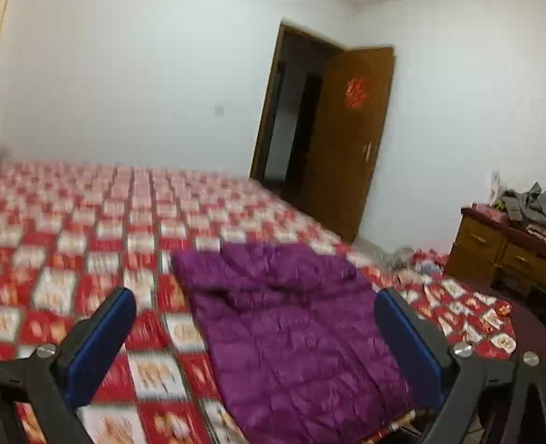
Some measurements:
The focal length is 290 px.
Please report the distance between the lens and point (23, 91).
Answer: roughly 1.32 metres
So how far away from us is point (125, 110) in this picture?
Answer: roughly 1.85 metres
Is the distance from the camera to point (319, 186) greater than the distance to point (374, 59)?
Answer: yes
